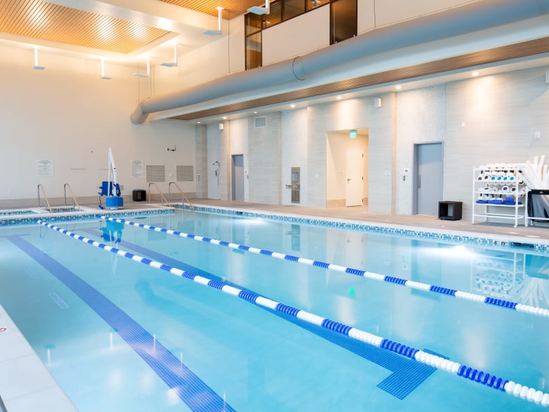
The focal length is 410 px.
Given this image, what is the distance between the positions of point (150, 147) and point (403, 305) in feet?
46.0

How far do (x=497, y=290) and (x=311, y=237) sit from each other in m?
4.05

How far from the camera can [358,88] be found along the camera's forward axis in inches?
379

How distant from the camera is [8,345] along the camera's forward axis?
2.79m

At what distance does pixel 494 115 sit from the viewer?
8418 mm

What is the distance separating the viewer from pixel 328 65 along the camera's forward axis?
784cm

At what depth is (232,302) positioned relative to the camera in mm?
4221

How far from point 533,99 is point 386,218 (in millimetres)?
3804

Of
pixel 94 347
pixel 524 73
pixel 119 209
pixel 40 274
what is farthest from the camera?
pixel 119 209

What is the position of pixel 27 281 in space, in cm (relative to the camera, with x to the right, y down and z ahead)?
(-295, 90, 518)

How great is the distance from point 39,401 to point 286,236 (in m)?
6.19

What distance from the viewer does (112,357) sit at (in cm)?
300

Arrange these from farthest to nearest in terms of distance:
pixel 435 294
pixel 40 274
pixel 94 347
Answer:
pixel 40 274, pixel 435 294, pixel 94 347

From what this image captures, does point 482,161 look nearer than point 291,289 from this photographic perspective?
No

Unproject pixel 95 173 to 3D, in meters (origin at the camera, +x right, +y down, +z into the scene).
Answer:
(-6.26, -1.15, 15.04)

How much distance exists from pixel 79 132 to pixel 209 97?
6.01 meters

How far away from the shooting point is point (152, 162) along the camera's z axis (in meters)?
16.3

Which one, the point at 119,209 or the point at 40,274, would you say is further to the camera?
the point at 119,209

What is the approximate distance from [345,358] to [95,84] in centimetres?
1470

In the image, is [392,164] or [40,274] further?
[392,164]

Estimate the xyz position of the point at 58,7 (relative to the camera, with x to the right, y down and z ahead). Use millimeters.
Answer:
(-5182, -4777, 10358)

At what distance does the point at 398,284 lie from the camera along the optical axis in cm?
466

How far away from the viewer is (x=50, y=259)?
20.9 feet
